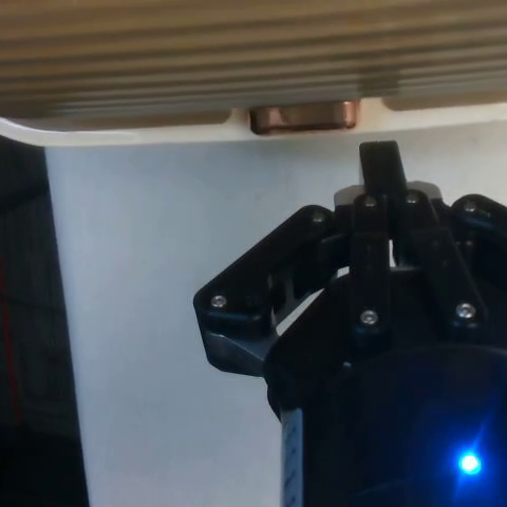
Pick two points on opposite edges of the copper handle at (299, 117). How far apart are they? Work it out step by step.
Physical span ≈ 4.4 cm
Endpoints: (250, 121), (357, 114)
Apparent span = √((357 - 250)² + (121 - 114)²) = 107 px
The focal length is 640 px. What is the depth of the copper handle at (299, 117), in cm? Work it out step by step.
Depth = focal length · physical span / apparent span = 640 · 4.4 / 107 = 26.3 cm
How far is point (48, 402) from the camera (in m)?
1.522
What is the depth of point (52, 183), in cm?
44.3
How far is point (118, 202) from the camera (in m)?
0.439
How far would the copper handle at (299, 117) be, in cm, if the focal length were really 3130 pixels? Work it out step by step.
Depth = focal length · physical span / apparent span = 3130 · 4.4 / 107 = 128.7 cm
